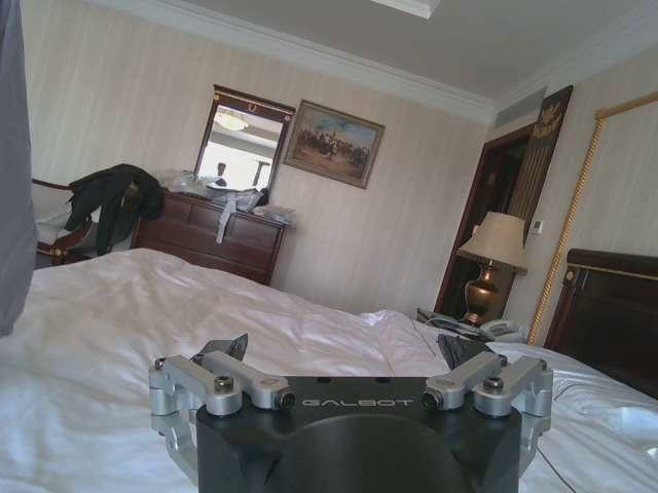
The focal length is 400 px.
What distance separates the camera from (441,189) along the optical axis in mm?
3854

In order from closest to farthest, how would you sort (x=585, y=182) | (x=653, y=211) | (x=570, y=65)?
(x=653, y=211)
(x=585, y=182)
(x=570, y=65)

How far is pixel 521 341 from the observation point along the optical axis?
2.217 metres

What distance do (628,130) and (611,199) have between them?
14.57 inches

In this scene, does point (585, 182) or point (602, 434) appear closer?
point (602, 434)

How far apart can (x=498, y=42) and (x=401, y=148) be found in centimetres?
121.2

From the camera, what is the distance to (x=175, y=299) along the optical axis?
1.216 meters

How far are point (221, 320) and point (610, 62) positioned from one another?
2.617m

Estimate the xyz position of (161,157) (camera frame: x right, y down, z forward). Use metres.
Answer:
(-1.495, -0.846, 3.697)

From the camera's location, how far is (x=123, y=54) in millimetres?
3615

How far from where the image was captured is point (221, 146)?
3.658 m

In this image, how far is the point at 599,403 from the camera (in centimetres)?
125.3

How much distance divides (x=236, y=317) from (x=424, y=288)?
2962 millimetres

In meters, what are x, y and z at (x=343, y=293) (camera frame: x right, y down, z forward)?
(0.191, 0.425, 3.885)

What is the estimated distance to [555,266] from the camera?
7.508ft

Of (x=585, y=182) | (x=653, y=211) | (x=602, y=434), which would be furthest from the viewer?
(x=585, y=182)

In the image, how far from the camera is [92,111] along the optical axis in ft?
11.930

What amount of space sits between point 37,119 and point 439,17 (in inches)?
138.30

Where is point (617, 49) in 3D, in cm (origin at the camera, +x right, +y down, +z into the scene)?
(168.4, -114.7, 228.9)

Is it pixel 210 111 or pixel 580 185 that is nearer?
pixel 580 185

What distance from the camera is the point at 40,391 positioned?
0.582 m

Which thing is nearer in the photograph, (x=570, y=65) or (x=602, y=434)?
(x=602, y=434)

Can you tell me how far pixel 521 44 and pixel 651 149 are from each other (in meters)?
1.339
